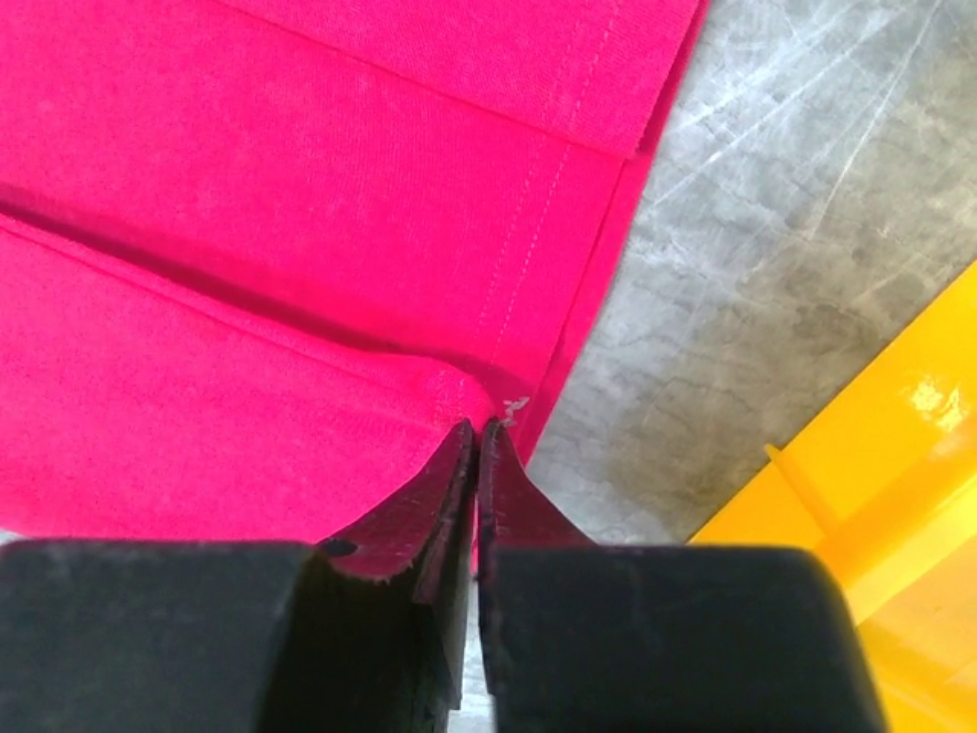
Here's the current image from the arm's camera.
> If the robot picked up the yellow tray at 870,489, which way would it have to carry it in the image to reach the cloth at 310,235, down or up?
up
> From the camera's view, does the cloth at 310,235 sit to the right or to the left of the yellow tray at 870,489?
left
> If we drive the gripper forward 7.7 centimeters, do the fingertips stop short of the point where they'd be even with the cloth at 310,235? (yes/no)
no
